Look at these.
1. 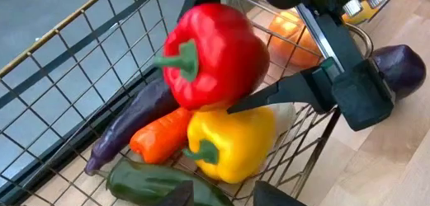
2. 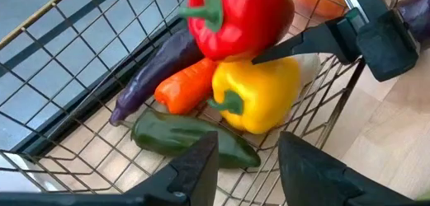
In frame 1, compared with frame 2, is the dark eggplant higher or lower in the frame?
lower
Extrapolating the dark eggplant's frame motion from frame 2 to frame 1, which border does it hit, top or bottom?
bottom
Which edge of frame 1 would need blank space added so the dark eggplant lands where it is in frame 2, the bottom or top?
bottom
